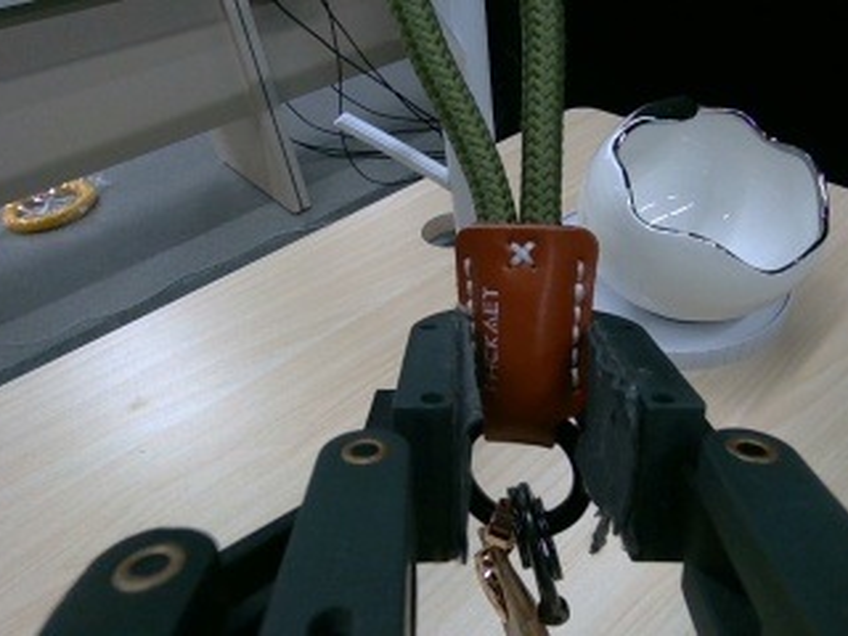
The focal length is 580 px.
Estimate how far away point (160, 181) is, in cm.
240.5
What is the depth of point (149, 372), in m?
0.38
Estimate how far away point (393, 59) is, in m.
1.99
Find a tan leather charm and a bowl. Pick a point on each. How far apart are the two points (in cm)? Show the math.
Tan leather charm: at (526, 263), depth: about 8.8 cm
Bowl: at (706, 194), depth: about 37.7 cm
Difference across the image: about 16.0 cm
Depth difference = 37.7 - 8.8 = 28.9 cm
Straight-line distance = sqrt(difference across the image^2 + depth difference^2) = sqrt(16.0^2 + 28.9^2) = 33.0 cm
